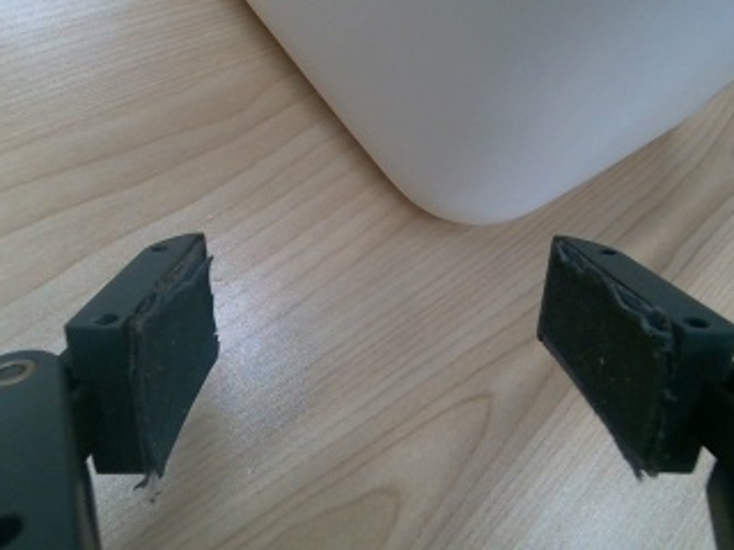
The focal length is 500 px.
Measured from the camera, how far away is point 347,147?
0.171 metres

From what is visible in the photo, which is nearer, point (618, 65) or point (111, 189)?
point (618, 65)

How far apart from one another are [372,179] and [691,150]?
152 millimetres

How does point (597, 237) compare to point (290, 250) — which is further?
point (597, 237)

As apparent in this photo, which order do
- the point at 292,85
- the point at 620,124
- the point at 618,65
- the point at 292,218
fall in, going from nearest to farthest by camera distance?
the point at 618,65 → the point at 620,124 → the point at 292,218 → the point at 292,85

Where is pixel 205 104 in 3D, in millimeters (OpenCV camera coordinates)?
(-54, -57, 163)

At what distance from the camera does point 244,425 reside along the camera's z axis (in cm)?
12.3

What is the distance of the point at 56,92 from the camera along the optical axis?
5.86 inches

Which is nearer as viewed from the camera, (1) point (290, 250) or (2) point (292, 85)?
(1) point (290, 250)

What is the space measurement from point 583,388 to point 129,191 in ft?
0.420

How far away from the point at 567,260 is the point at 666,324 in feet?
0.081

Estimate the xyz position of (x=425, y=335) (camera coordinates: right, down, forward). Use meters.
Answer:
(0.017, 0.018, 0.148)

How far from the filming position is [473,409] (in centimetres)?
14.2

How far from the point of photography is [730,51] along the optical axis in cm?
12.5

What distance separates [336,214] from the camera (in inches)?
6.22

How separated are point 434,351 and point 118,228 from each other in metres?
0.097

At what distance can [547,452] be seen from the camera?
0.465 feet

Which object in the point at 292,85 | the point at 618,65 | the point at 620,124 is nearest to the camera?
the point at 618,65

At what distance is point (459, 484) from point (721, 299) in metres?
0.128

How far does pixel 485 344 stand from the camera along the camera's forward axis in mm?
152

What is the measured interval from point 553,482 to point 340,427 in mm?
61

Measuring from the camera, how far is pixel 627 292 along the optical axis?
81 millimetres

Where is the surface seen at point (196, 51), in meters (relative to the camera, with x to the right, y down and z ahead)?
(-0.060, -0.079, 0.171)
